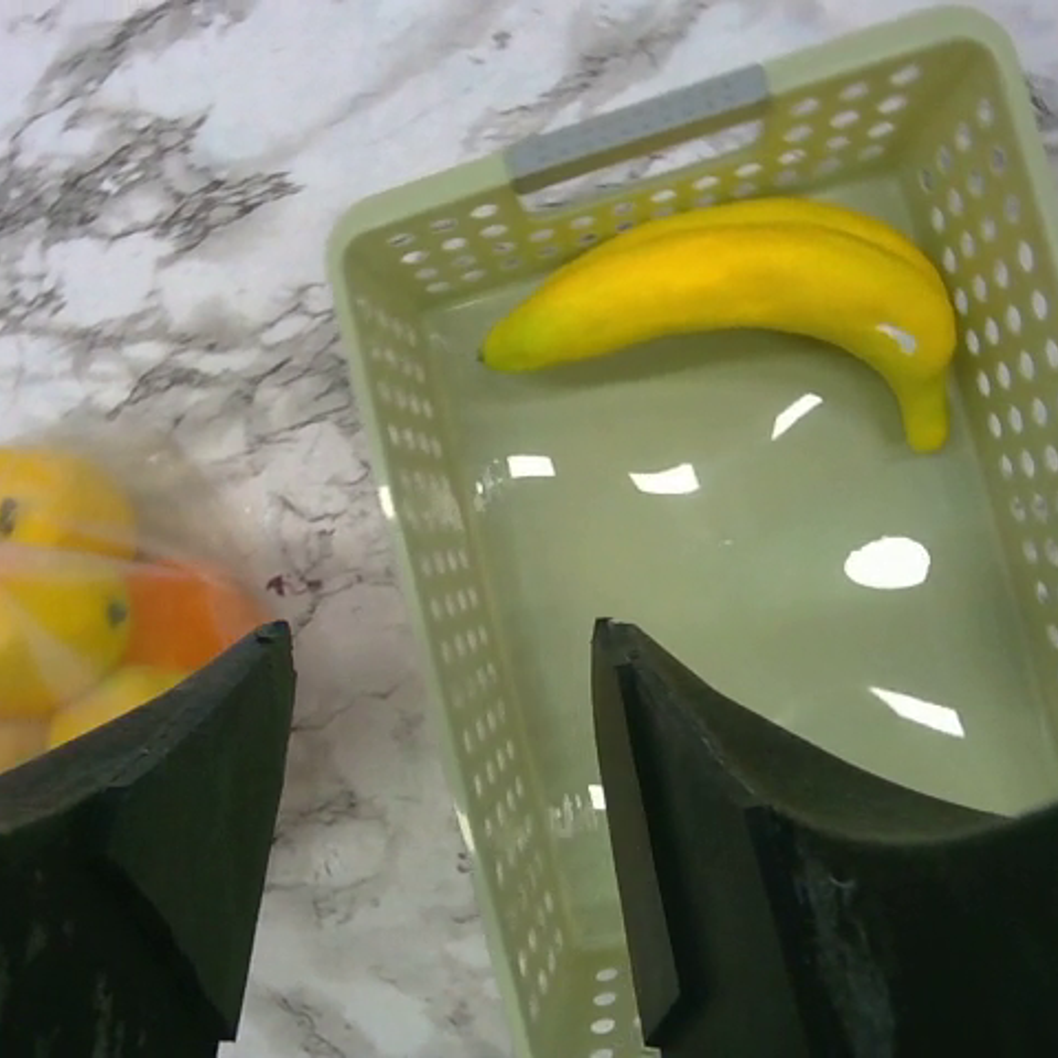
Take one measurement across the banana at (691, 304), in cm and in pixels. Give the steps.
True span ~ 13.0 cm
Edge pixels: (551, 277), (951, 354)
Apparent span = sqrt((951 - 551)**2 + (354 - 277)**2) = 407 px
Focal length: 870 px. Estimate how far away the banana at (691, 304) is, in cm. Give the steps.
Depth = focal length * true span / apparent span = 870 * 13.0 / 407 = 27.8 cm
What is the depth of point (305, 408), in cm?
36.9
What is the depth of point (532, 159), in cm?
26.5
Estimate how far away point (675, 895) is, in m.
0.090
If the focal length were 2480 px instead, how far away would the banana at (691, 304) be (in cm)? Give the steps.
Depth = focal length * true span / apparent span = 2480 * 13.0 / 407 = 79.2 cm
